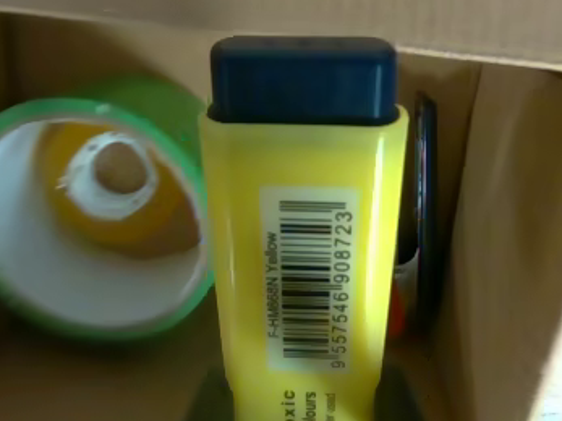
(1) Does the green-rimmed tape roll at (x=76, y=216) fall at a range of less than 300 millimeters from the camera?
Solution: Yes
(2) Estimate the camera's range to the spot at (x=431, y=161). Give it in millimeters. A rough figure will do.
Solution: 210
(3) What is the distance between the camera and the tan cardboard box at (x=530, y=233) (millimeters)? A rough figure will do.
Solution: 148
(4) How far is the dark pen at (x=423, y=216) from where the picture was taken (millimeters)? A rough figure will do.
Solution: 217
